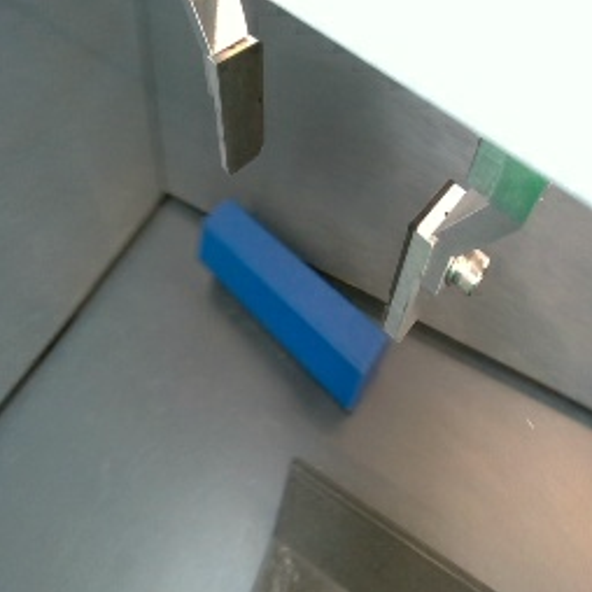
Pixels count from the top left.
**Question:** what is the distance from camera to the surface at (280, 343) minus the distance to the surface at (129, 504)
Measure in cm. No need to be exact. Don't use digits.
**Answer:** five centimetres

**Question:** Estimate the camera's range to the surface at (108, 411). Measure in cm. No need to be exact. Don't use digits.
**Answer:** twenty-six centimetres

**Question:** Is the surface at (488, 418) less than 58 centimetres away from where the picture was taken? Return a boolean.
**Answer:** true

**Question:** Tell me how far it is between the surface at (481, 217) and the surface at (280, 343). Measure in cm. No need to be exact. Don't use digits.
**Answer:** twenty centimetres

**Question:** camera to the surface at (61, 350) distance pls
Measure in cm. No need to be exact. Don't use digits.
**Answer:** twenty-eight centimetres

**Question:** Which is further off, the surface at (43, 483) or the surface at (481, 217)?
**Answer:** the surface at (43, 483)

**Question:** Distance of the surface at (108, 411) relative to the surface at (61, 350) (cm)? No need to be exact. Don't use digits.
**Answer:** six centimetres

